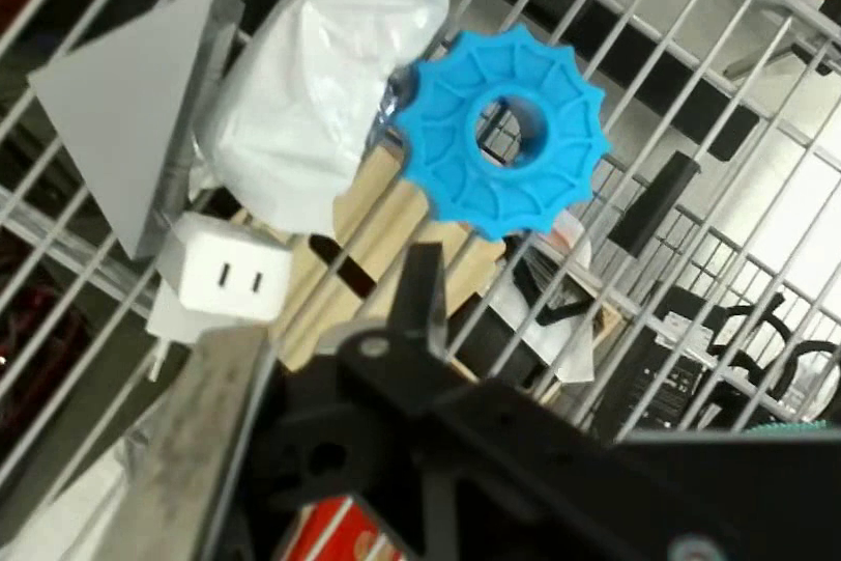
To fit around the white plug adapter at [225, 267], the fingers should spread 3.3 cm.
Judging by eye, the white plug adapter at [225, 267] is 27.7 cm from the camera.
The span of the white plug adapter at [225, 267] along its longest direction is 4.7 cm.
